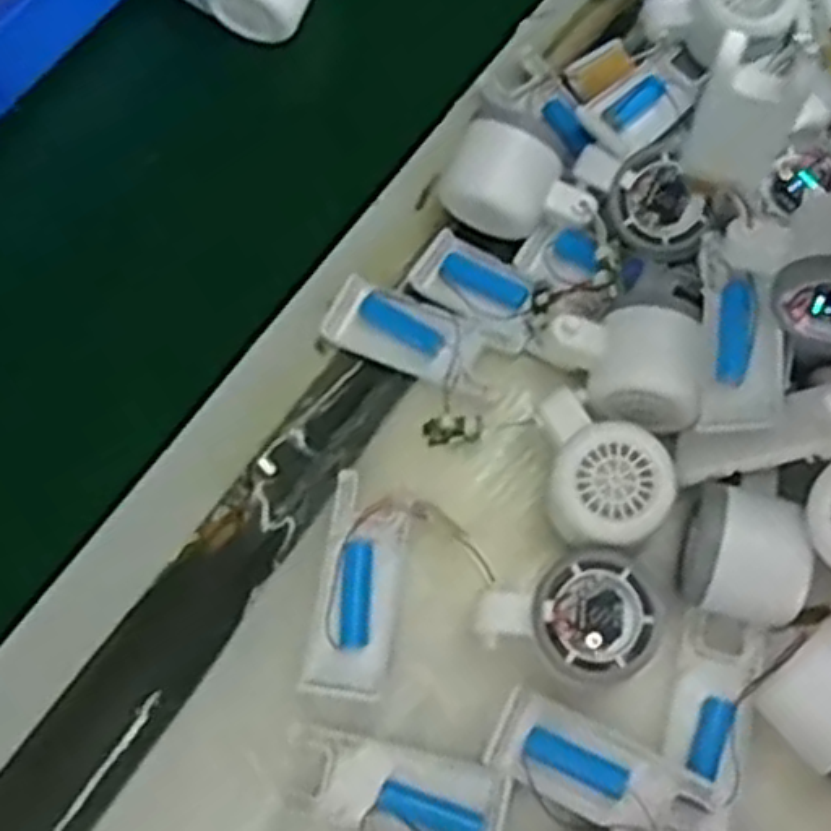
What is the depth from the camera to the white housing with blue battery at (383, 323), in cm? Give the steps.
Opposite edges: (326, 311), (463, 368)
Actual size across the line of sight ≈ 8.0 cm
Size in pixels = √((463 − 326)² + (368 − 311)²) = 148 px
Focal length ≈ 1060 px
Distance = focal length × actual size / size in pixels = 1060 × 8.0 / 148 = 57.3 cm
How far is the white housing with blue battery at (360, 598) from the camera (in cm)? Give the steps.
Opposite edges: (356, 471), (318, 691)
Actual size across the line of sight ≈ 11.0 cm
Size in pixels = √((356 − 318)² + (691 − 471)²) = 223 px
Distance = focal length × actual size / size in pixels = 1060 × 11.0 / 223 = 52.3 cm
